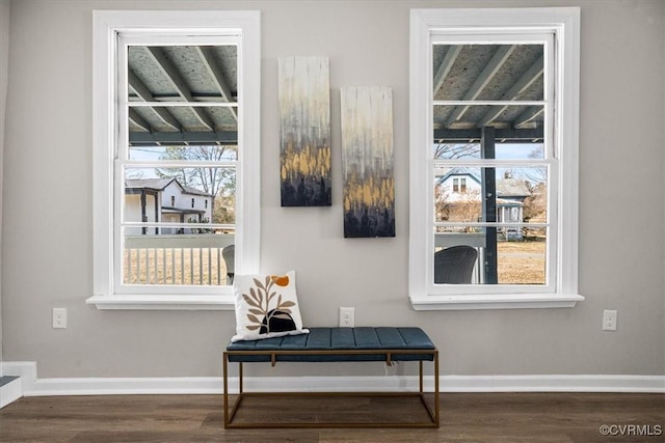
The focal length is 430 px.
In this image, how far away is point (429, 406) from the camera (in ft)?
8.03

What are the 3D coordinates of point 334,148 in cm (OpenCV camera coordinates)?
(1, -44, 263)

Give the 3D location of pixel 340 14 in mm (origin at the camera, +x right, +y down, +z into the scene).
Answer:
(47, -1251, 2617)

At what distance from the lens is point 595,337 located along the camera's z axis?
2666 millimetres

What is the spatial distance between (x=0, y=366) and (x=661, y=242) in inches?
161

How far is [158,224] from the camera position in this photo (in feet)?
8.90

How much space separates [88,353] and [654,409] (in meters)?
3.29

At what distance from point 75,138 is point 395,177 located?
195 centimetres

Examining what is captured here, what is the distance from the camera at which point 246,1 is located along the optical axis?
2.61 m

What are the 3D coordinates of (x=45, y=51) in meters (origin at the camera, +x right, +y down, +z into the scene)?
(-1.73, -1.03, 2.62)

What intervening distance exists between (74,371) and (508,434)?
2.50m

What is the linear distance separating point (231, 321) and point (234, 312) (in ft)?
0.18

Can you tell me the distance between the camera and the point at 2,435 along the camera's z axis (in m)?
2.16

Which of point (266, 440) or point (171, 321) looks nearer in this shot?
point (266, 440)

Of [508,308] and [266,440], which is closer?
[266,440]

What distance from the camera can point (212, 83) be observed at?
271cm

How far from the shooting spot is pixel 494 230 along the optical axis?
2715 millimetres

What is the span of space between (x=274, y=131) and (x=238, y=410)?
5.32 ft

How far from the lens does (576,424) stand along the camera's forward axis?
2250mm

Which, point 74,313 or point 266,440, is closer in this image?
point 266,440

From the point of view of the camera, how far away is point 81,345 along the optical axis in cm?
265
